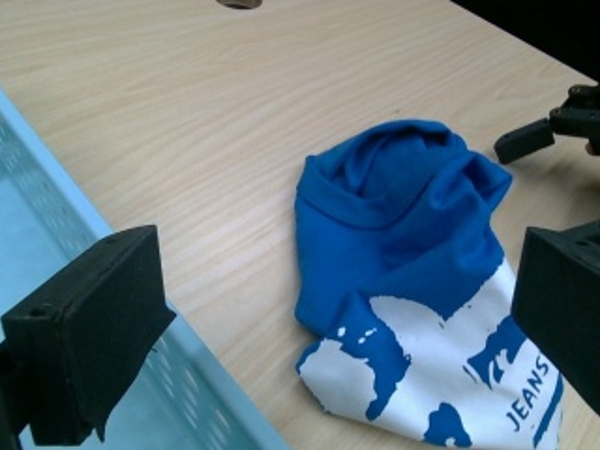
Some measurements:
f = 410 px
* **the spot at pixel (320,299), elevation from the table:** 2 cm
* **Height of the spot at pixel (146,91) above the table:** 0 cm
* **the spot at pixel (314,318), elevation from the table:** 2 cm
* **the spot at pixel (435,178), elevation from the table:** 8 cm
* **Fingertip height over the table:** 11 cm
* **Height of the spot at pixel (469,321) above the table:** 5 cm
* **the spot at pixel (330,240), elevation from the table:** 2 cm
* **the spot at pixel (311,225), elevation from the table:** 2 cm
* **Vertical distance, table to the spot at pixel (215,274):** 0 cm
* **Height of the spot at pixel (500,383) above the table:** 4 cm
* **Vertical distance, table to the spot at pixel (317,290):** 2 cm
